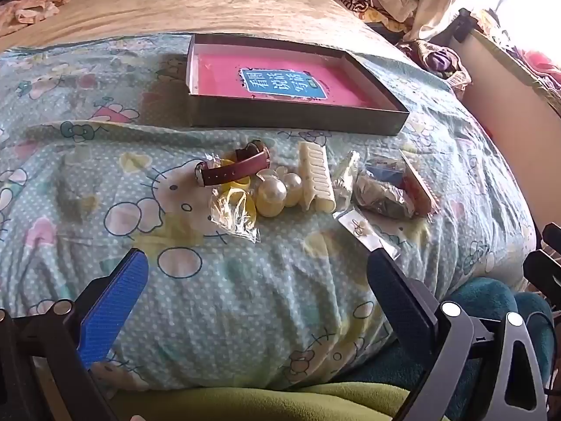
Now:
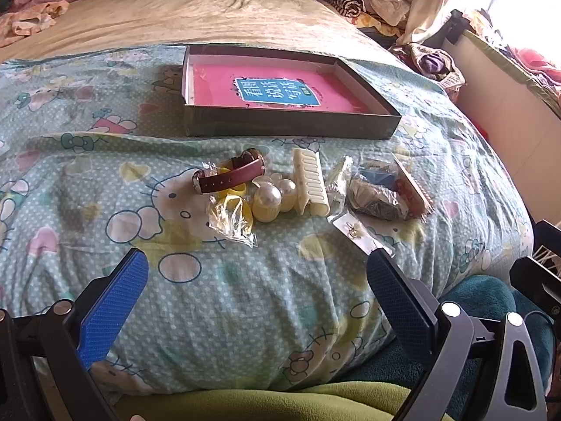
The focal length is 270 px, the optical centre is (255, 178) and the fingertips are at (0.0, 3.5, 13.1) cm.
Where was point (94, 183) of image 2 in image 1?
[94, 173]
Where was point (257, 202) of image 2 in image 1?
[261, 196]
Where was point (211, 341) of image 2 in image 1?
[210, 339]
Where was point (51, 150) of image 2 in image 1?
[51, 139]
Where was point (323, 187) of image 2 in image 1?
[330, 182]
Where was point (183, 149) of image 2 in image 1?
[185, 139]
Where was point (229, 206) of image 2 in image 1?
[232, 199]
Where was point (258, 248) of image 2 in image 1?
[261, 243]
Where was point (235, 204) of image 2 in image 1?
[238, 198]
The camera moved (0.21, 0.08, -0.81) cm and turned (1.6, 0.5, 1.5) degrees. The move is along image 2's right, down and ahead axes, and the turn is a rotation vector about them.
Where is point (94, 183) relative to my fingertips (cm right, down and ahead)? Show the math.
Match in image 1: (94, 173)
Lens distortion: too large to triangulate
Estimated depth ≈ 23.1 cm
Right of the camera ≈ -15.8 cm
Down from the camera ≈ 0.4 cm
Offset = (right, down, depth) - fingertips = (-15.8, 0.4, 23.1) - (0.0, 3.5, 13.1) = (-15.8, -3.1, 10.0) cm
Between the fingers? no
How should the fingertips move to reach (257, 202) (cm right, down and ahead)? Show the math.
Match in image 1: (261, 196)
Lens distortion: small
Without the rotation = (261, 196) rotated by (-1.6, -0.5, -1.5) degrees = (259, 203)
Shift in x = 259 - 257 = 2 px, too small to triangulate
Estimated depth ≈ 23.2 cm
Right of the camera = (x - centre x) · depth / focal length = (257 - 255) · 23.2 / 270 = 0.2 cm
Down from the camera = (y - centre y) · depth / focal length = (202 - 178) · 23.2 / 270 = 2.1 cm
Offset = (right, down, depth) - fingertips = (0.2, 2.1, 23.2) - (0.0, 3.5, 13.1) = (0.2, -1.4, 10.1) cm
Between the fingers? no
